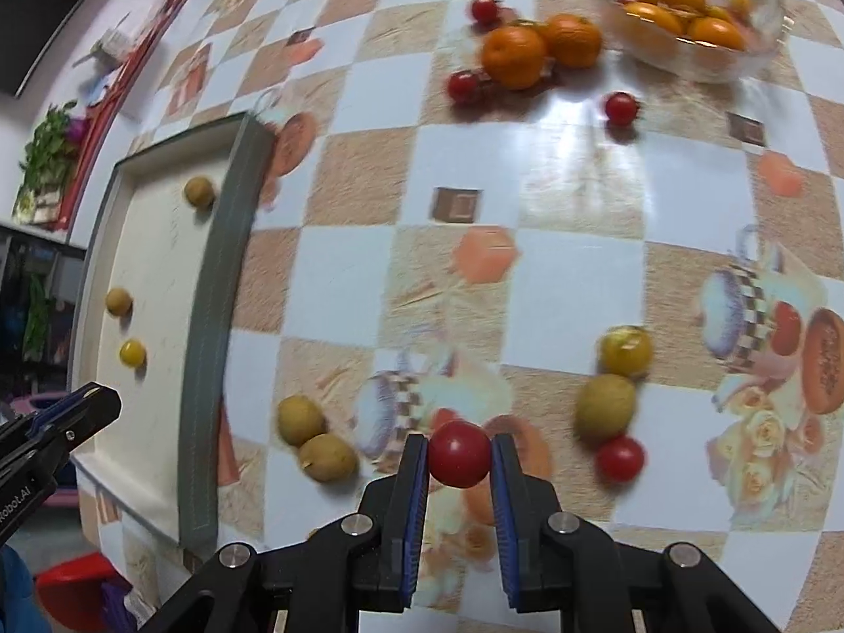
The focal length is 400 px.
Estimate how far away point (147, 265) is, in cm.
25.9
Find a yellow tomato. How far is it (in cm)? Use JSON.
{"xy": [626, 350], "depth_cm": 15.3}
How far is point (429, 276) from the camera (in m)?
0.198
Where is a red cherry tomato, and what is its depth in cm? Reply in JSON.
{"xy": [459, 453], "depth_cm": 11.1}
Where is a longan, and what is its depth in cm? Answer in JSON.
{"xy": [605, 405], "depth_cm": 15.0}
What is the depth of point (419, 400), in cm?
19.2
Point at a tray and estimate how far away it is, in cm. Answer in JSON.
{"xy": [203, 318], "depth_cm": 20.7}
